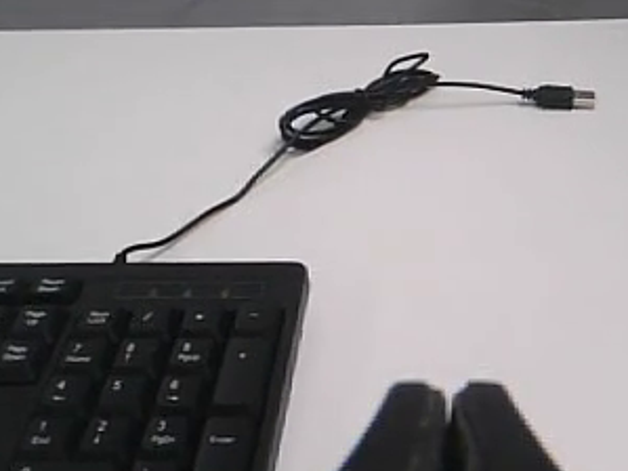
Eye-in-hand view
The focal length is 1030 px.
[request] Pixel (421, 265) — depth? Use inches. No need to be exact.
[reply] approximately 17 inches
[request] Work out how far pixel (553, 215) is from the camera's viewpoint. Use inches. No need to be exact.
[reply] approximately 18 inches
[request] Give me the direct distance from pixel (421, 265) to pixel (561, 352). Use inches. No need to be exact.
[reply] approximately 3 inches
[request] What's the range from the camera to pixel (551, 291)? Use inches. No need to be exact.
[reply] approximately 16 inches
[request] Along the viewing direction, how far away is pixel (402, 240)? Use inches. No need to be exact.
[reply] approximately 17 inches
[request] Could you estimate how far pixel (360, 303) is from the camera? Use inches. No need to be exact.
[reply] approximately 16 inches
